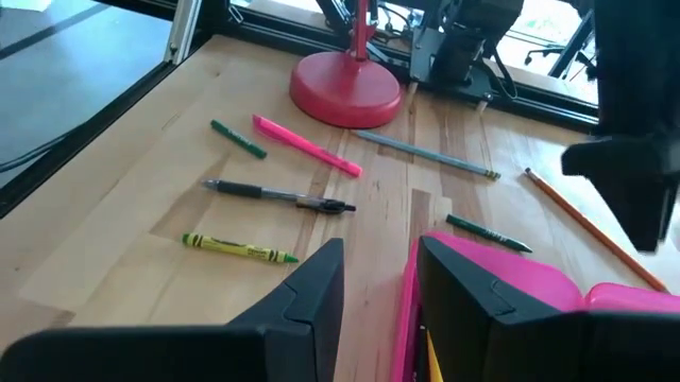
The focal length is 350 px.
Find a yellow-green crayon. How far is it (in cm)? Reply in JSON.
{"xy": [239, 247], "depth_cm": 27.2}
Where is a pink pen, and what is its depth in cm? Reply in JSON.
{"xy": [307, 145], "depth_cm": 36.8}
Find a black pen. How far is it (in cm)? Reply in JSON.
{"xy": [278, 195], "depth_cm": 31.6}
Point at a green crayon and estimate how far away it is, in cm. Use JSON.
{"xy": [237, 138], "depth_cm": 35.7}
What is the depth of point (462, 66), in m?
0.49
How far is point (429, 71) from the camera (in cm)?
50.8
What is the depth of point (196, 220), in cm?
28.7
